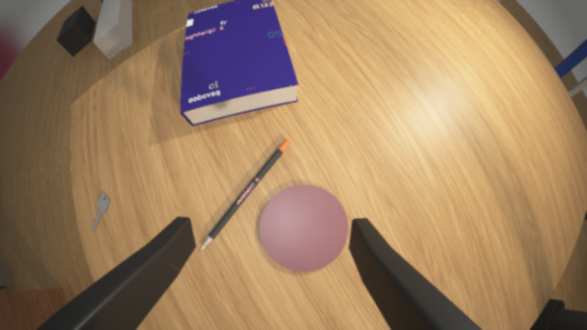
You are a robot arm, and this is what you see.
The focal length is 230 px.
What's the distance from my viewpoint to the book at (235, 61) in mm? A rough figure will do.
229
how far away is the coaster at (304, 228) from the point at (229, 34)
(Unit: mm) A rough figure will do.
244
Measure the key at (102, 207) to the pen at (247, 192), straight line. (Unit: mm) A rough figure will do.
202
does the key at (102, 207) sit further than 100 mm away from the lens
Yes
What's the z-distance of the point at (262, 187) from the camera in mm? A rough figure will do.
224
